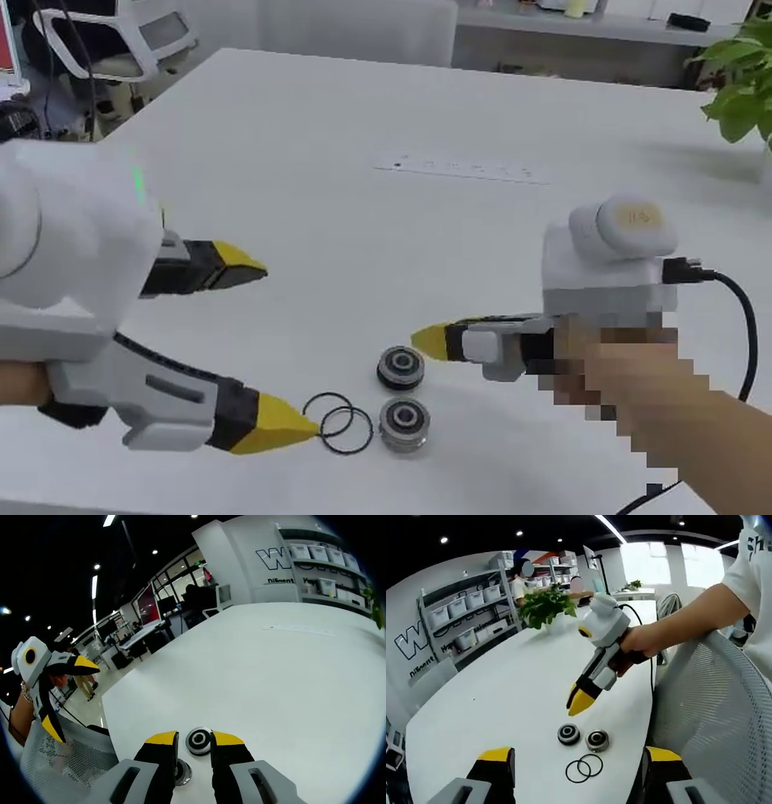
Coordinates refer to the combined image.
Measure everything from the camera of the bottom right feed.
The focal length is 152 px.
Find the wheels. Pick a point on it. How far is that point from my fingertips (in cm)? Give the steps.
Where the fingertips would meet: pixel (590, 751), depth ≈ 11.6 cm
Wheels: pixel (567, 734), depth ≈ 27.4 cm
Forward = object depth - fingertip depth = 27.4 - 11.6 = 15.8 cm
Right of the fingertips ≈ -3.6 cm
Down from the fingertips ≈ 4.3 cm
Distance = √(forward² + right² + down²) = √(15.8² + (-3.6)² + 4.3²) = 16.8 cm
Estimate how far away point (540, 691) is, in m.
0.44
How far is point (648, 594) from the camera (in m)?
2.89
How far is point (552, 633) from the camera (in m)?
0.91
